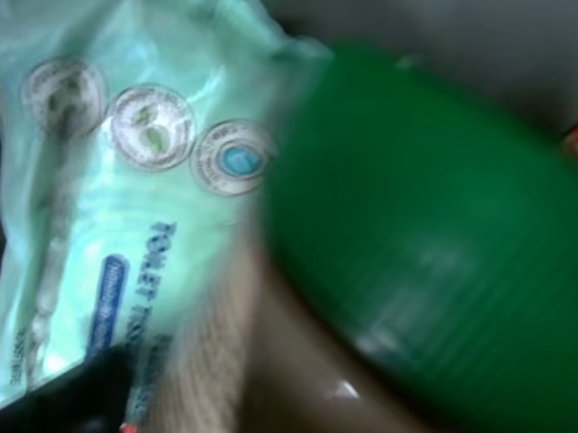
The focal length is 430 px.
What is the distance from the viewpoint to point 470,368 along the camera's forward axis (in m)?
0.077

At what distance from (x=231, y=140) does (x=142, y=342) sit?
49mm

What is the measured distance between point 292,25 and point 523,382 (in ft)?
0.305

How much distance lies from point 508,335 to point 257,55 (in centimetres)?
7.7

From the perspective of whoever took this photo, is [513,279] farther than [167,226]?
No

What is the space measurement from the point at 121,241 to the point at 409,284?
0.062 m

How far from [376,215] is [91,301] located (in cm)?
6.5

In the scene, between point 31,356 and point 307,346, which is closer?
point 307,346

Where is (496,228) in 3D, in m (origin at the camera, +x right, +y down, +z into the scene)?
(0.039, 0.002, 0.077)

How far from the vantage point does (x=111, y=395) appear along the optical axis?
0.293ft

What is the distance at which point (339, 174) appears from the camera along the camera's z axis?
0.284 feet

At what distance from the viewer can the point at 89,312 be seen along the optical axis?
98 mm

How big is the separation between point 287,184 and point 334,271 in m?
0.021

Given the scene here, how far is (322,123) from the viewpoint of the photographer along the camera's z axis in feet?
0.293

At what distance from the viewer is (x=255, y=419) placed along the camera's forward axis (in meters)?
0.076

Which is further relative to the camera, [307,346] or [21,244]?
[21,244]

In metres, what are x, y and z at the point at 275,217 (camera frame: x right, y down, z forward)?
(-0.003, 0.000, 0.090)

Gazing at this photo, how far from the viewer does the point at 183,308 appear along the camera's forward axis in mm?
96

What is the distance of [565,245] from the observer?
2.96 inches

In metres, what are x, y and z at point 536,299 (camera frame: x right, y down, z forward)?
(0.046, 0.016, 0.075)

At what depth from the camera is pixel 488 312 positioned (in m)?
0.076
